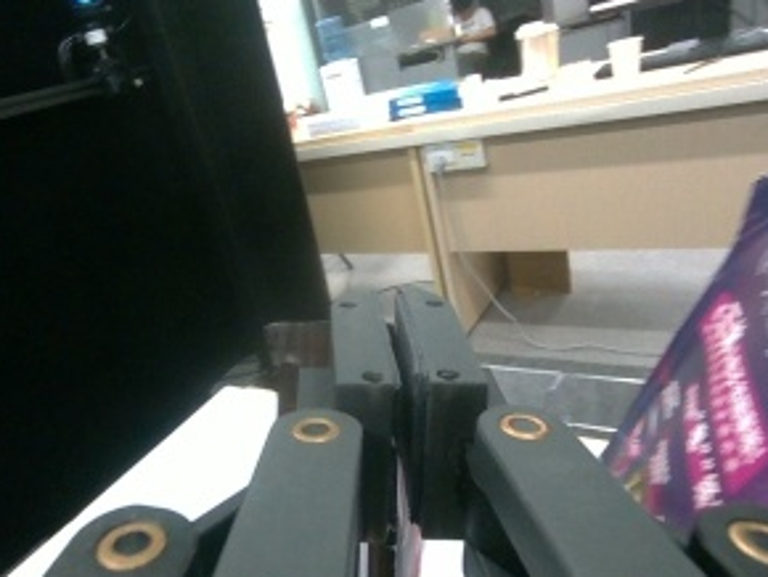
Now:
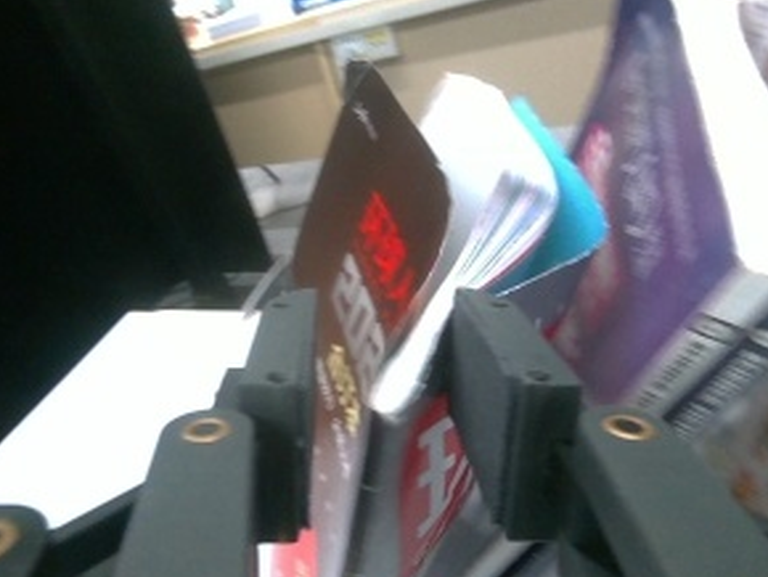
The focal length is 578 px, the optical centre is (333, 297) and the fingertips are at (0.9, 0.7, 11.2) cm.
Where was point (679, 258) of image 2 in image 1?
out of view
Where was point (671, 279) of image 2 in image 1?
out of view
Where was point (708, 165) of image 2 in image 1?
out of view
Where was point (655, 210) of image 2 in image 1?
out of view
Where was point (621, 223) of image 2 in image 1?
out of view
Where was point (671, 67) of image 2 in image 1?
out of view
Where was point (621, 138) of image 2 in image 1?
[761, 322]
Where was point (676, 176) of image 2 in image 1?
out of view
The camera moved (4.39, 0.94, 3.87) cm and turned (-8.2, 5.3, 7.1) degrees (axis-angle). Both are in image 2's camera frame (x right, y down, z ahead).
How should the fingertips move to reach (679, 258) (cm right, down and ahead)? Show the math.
Same point in image 1: out of view, so can't triangulate
Depth by eye ≈ 12.1 cm
Right of the camera = (x − centre x) × depth / focal length = (679 − 333) × 12.1 / 578 = 7.2 cm
Down from the camera = (y − centre y) × depth / focal length = (258 − 297) × 12.1 / 578 = -0.8 cm
From the fingertips = (right, down, depth) − fingertips = (7.2, -0.8, 12.1) − (0.9, 0.7, 11.2) = (6.3, -1.5, 0.9) cm
If I closed now, would that point be between the fingertips? no
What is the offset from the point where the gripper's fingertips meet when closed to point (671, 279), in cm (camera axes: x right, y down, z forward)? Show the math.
Same point in image 1: out of view, so can't triangulate
Depth by eye ≈ 12.2 cm
Right of the camera = (x − centre x) × depth / focal length = (671 − 333) × 12.2 / 578 = 7.1 cm
Down from the camera = (y − centre y) × depth / focal length = (279 − 297) × 12.2 / 578 = -0.4 cm
From the fingertips = (right, down, depth) − fingertips = (7.1, -0.4, 12.2) − (0.9, 0.7, 11.2) = (6.2, -1.1, 1.0) cm
If I closed now, would that point be between the fingertips? no
